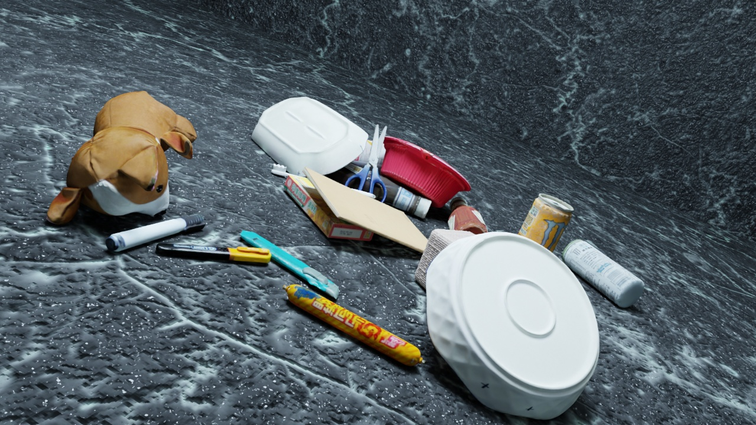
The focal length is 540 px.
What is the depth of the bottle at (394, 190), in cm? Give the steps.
Endpoints: (339, 169), (428, 210)
Real size ≈ 17.6 cm
Apparent size = sqrt((428 - 339)^2 + (210 - 169)^2) = 98 px
Distance = focal length * real size / apparent size = 540 * 17.6 / 98 = 97.0 cm
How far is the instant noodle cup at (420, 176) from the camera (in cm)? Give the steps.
Endpoints: (384, 138), (470, 190)
Real size ≈ 18.9 cm
Apparent size = sqrt((470 - 384)^2 + (190 - 138)^2) = 100 px
Distance = focal length * real size / apparent size = 540 * 18.9 / 100 = 102.1 cm
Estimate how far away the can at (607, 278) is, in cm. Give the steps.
Endpoints: (566, 246), (637, 299)
Real size ≈ 16.1 cm
Apparent size = sqrt((637 - 566)^2 + (299 - 246)^2) = 89 px
Distance = focal length * real size / apparent size = 540 * 16.1 / 89 = 97.7 cm
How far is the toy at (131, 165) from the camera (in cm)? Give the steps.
Endpoints: (129, 92), (63, 224)
Real size ≈ 16.7 cm
Apparent size = sqrt((129 - 63)^2 + (224 - 92)^2) = 148 px
Distance = focal length * real size / apparent size = 540 * 16.7 / 148 = 60.9 cm
